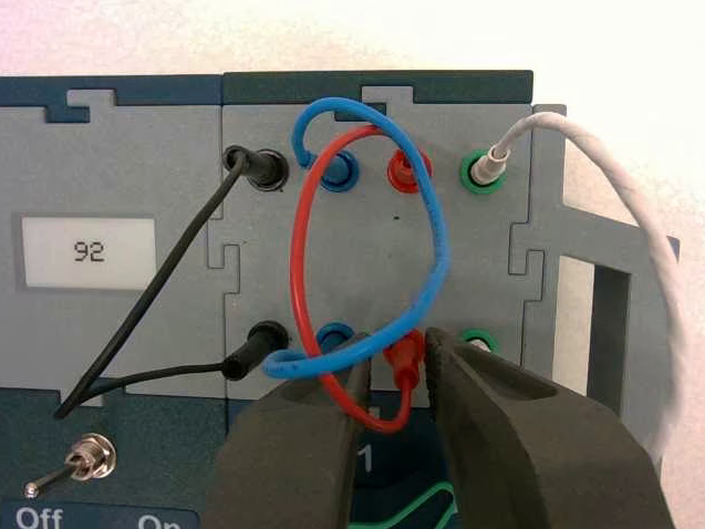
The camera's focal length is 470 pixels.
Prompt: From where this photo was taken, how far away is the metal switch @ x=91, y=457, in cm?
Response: Approximately 16.6 cm.

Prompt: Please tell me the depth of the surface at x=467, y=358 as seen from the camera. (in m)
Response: I'd estimate 0.112 m.

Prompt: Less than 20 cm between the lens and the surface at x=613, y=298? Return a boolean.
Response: True

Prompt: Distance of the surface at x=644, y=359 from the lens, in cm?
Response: Approximately 14.7 cm.

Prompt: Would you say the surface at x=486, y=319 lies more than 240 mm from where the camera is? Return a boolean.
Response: False

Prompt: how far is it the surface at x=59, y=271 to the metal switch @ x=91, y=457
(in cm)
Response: Roughly 6.6 cm in a straight line.

